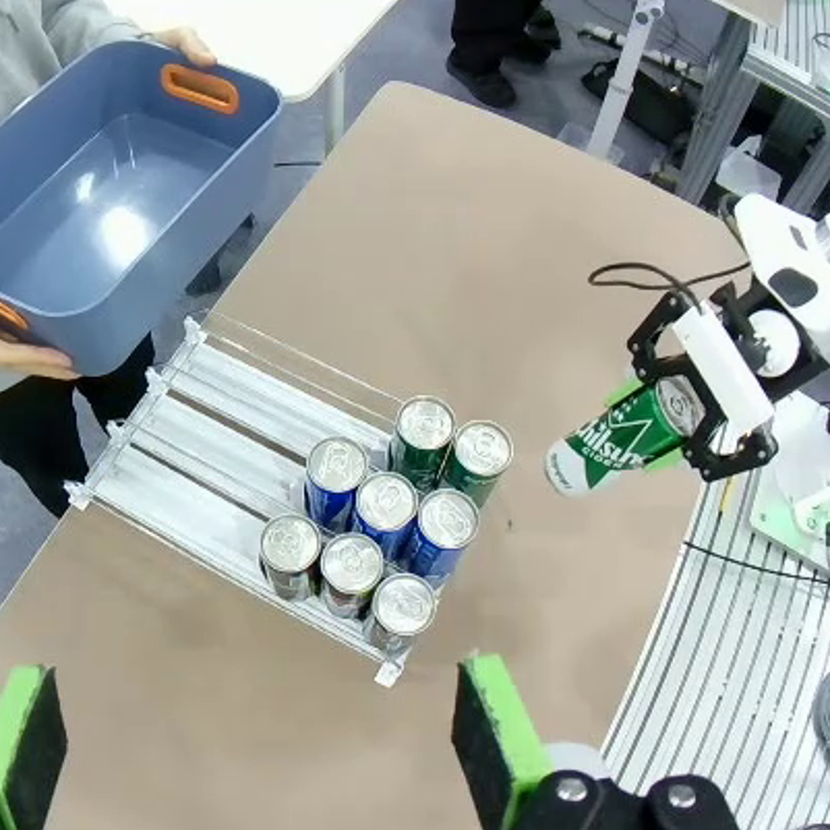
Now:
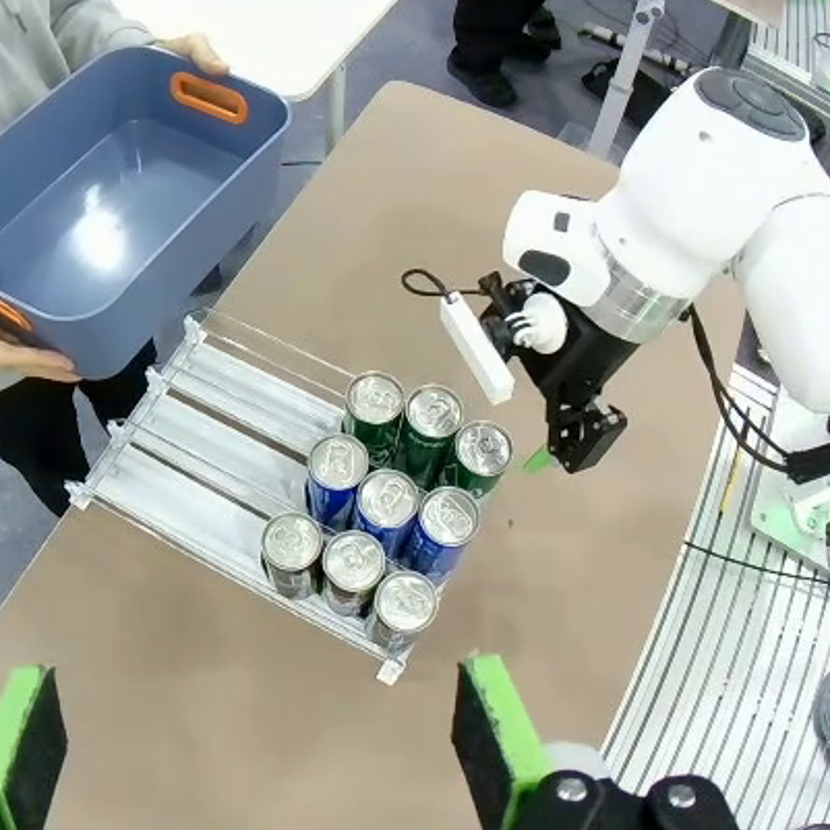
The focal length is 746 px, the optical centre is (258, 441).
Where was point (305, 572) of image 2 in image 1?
[303, 574]
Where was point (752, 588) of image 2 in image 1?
[752, 588]
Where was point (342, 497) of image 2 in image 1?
[341, 499]
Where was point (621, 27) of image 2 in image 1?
[621, 27]
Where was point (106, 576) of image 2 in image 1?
[105, 577]
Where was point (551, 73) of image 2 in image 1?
[550, 73]
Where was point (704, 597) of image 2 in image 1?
[704, 596]
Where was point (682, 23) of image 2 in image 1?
[681, 23]
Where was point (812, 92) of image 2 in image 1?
[811, 92]
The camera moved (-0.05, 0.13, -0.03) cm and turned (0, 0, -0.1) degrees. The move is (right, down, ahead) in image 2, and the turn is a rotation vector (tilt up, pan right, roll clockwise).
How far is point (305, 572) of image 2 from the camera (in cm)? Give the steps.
Match in image 1: (303, 574)
Lens distortion: small
Without the rotation = (303, 574) rotated by (0, 0, 0.1) degrees = (303, 574)
Shift in x = 303 - 305 = -2 px, too small to triangulate
Depth by eye ≈ 61.7 cm
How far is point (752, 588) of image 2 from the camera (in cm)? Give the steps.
Match in image 1: (752, 588)
Lens distortion: too large to triangulate
Depth by eye ≈ 81.0 cm
